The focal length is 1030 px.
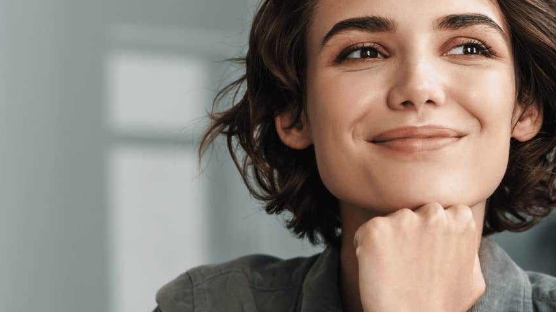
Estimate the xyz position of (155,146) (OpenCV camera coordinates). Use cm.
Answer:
(-37, -3, 312)

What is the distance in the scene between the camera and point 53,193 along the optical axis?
10.0 ft

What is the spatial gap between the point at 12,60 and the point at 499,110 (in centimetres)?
210

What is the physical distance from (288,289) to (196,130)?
1793 mm

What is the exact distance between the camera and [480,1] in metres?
1.27

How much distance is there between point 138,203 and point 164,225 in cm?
10

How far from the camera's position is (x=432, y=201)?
3.98ft

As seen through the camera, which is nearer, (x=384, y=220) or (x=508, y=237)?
(x=384, y=220)

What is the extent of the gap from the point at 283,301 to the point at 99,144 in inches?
72.2

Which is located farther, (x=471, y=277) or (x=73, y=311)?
(x=73, y=311)

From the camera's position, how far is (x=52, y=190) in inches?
120

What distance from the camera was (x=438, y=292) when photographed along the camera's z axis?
114 cm

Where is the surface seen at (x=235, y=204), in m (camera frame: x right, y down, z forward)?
(-0.13, 0.15, 3.07)

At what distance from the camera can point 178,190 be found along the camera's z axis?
308cm

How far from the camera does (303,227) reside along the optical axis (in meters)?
1.50

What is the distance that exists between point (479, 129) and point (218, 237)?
1.90 meters

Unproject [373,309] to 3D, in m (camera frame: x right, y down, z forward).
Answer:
(0.11, 0.17, 1.12)

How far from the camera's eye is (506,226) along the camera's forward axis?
4.87ft

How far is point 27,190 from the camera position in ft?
9.98

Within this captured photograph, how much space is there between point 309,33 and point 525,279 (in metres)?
0.42
